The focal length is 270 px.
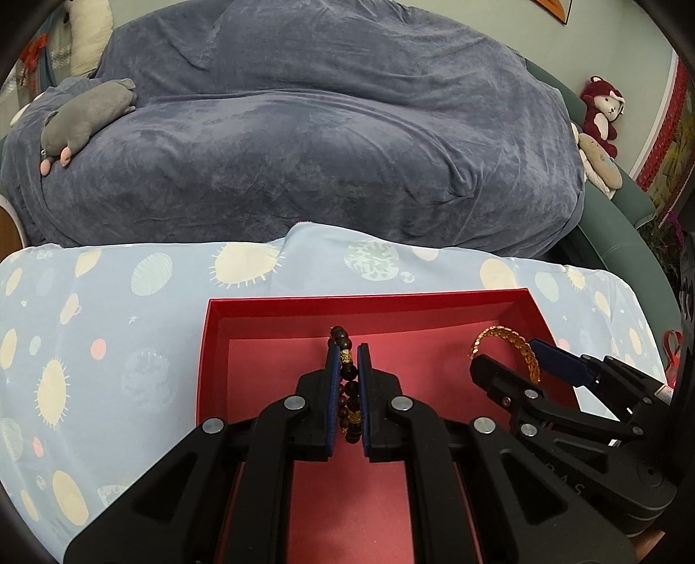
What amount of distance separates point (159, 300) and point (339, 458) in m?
0.18

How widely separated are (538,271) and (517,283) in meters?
0.07

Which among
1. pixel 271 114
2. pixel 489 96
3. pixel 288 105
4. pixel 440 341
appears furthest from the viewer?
pixel 489 96

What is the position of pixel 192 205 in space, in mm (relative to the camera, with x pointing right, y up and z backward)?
(-382, 189, -560)

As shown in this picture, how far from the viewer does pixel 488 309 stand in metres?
0.20

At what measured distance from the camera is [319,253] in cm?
23.9

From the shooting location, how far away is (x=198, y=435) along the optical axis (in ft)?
0.18

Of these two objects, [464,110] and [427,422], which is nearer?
[427,422]

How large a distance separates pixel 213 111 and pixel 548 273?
87.1cm

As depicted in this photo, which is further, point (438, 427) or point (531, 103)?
point (531, 103)

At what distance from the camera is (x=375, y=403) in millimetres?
77

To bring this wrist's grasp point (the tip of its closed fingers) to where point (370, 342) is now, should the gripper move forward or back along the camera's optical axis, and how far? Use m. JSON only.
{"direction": "forward", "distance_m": 0.061}

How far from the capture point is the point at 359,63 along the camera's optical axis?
27.58 inches

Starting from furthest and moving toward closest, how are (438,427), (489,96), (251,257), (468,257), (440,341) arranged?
(489,96), (468,257), (251,257), (440,341), (438,427)

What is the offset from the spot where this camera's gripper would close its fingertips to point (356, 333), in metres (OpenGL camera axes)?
(0.006, -0.003, -0.060)

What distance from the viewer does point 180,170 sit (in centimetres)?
49.8

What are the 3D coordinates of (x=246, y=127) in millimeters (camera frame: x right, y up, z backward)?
(-241, 366, -524)

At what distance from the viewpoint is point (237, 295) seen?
196mm

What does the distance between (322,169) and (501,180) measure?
0.51 m

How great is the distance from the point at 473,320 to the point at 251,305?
0.582 ft

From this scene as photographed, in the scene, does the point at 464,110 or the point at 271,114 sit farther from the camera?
the point at 464,110

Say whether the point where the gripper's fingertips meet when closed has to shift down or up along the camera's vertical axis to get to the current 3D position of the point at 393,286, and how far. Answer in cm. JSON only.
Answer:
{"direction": "up", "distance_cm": 3.1}

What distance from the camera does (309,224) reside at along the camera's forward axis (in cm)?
26.4

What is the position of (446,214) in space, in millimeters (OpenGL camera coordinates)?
(282, 191, -712)

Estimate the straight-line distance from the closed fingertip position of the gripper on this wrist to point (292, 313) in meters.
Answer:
0.05

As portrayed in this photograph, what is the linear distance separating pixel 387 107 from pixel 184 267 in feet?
2.67

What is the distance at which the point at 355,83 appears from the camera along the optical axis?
2.396 ft
